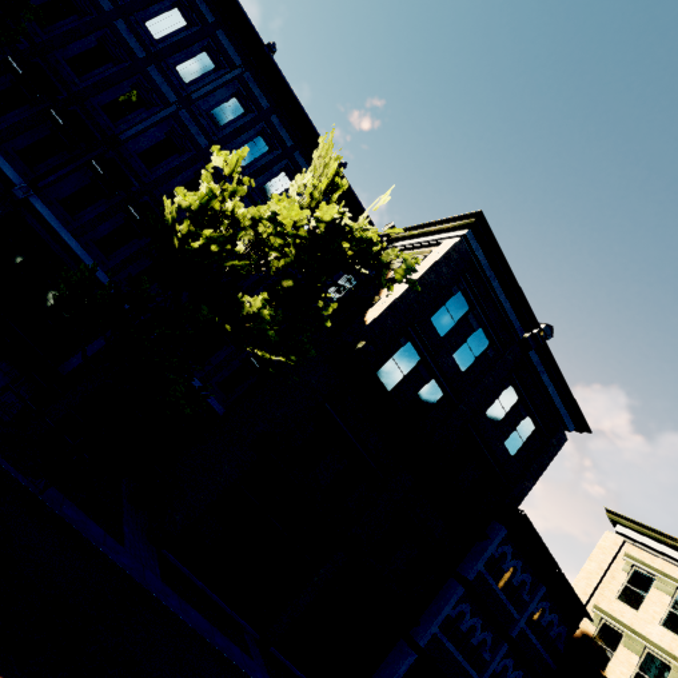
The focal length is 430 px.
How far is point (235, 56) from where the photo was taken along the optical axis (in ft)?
50.8

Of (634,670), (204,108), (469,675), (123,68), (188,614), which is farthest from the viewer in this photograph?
(634,670)

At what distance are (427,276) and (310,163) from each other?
6919 mm

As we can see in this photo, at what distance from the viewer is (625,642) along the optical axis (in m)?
19.5

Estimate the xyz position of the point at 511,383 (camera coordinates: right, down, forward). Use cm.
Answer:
(721, 182, 1808)

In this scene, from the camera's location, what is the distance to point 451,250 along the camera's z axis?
15649mm

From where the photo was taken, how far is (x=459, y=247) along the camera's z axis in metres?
15.8

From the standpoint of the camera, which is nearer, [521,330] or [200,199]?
[200,199]

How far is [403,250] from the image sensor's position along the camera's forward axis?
19.1 m

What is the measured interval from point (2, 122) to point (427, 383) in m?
16.3

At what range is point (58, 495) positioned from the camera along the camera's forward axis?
358 inches

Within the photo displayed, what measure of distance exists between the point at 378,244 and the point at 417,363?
6.62 m

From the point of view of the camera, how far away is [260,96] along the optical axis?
52.7ft

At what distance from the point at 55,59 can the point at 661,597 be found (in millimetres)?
31937

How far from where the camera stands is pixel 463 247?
15911 millimetres

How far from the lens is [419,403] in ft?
52.7

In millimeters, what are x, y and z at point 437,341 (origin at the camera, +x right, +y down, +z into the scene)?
(3672, 37, 16030)

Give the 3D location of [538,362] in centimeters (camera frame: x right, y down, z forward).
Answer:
(849, 95, 1842)

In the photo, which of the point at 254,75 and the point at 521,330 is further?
the point at 521,330

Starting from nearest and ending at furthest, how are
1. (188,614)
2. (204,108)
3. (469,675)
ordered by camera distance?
1. (188,614)
2. (204,108)
3. (469,675)

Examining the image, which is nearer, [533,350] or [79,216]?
[79,216]

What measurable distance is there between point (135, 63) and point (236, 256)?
970 cm

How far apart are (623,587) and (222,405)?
2076cm
